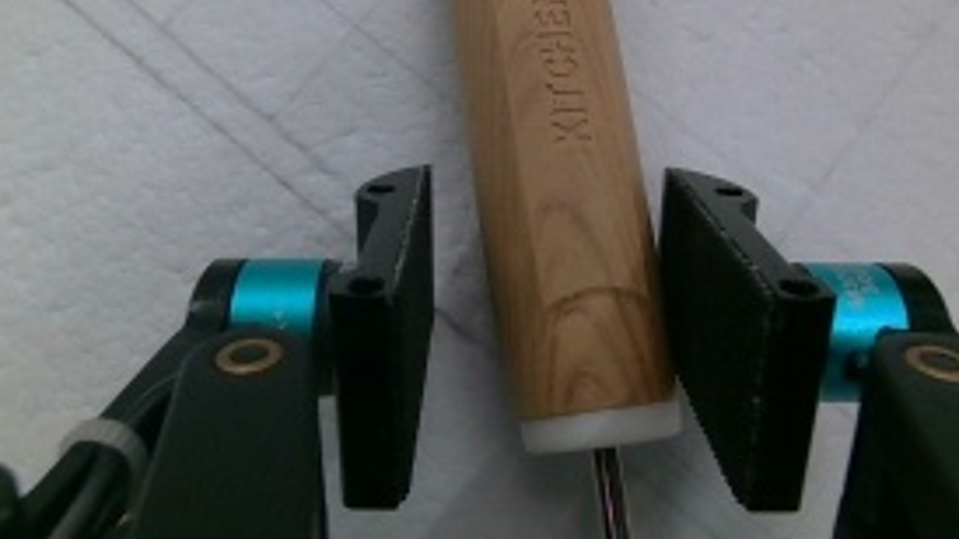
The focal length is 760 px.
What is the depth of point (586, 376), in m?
0.091
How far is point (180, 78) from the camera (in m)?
0.121
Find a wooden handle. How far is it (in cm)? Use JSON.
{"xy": [561, 194], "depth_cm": 9.6}
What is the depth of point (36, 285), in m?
0.113
